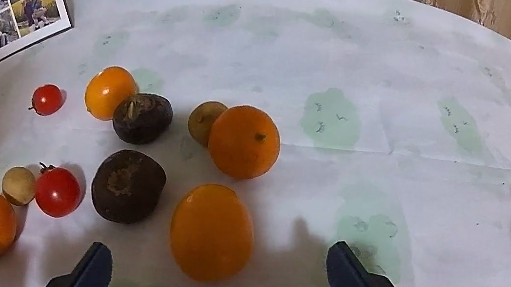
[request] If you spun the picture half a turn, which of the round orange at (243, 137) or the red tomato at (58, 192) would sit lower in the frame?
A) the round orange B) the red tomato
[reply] A)
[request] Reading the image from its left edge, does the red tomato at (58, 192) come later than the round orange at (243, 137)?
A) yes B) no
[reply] B)
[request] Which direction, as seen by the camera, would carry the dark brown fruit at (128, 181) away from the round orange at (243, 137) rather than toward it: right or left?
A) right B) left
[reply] B)
